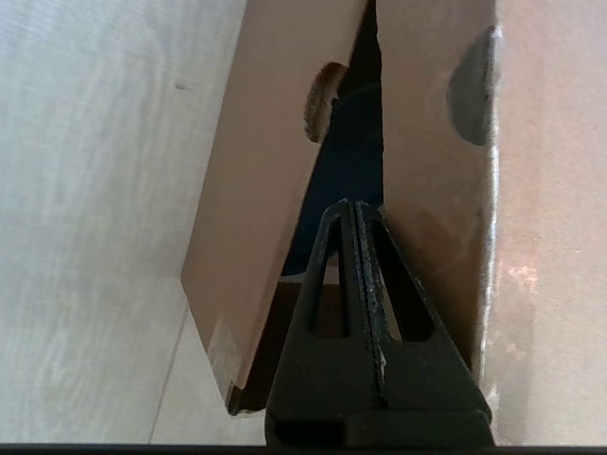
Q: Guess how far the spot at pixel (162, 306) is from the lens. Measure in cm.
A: about 31.9 centimetres
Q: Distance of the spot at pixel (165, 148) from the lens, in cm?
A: about 27.2 centimetres
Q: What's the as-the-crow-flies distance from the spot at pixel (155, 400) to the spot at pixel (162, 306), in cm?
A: about 9.0 centimetres
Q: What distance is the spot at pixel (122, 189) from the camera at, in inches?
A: about 10.7 inches
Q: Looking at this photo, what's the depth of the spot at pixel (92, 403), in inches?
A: about 12.7 inches
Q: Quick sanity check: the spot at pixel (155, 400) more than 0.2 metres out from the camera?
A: yes
